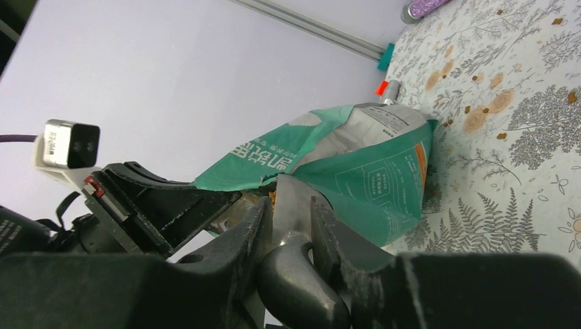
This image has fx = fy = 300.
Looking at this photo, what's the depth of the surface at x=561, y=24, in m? 0.315 metres
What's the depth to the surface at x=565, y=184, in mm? 253 millimetres
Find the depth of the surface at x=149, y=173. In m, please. 0.307 metres
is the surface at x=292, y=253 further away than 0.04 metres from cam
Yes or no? Yes
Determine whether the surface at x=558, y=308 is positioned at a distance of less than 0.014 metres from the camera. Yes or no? No
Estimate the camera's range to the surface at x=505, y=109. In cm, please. 34.7 centimetres
